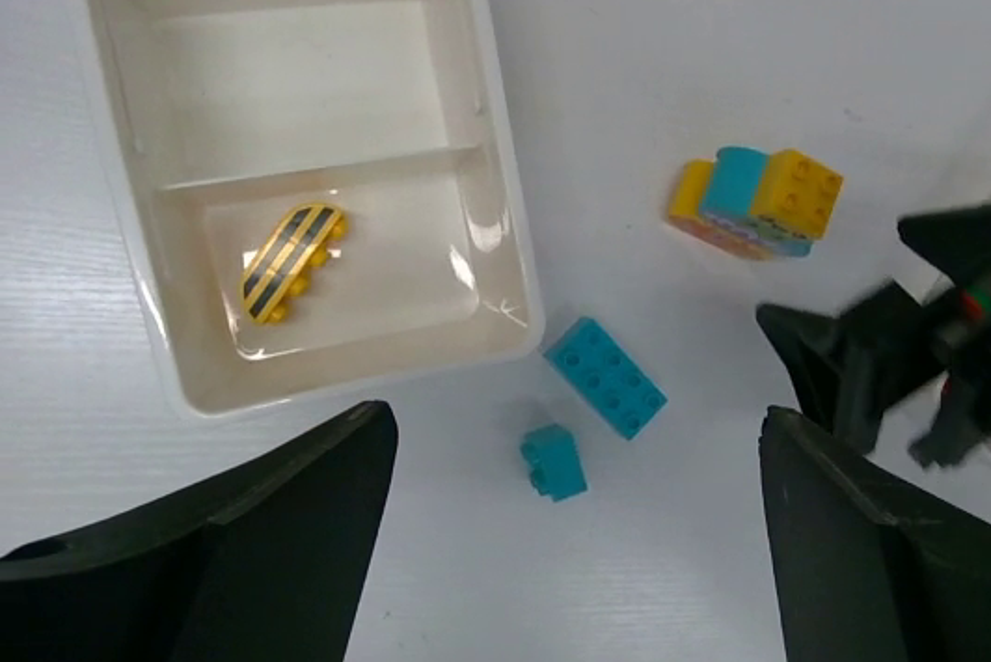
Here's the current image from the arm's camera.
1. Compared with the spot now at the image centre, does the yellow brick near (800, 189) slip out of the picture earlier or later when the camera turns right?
Later
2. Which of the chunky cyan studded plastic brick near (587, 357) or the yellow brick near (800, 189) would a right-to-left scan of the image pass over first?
The yellow brick
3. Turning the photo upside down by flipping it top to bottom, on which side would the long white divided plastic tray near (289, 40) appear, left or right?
Left
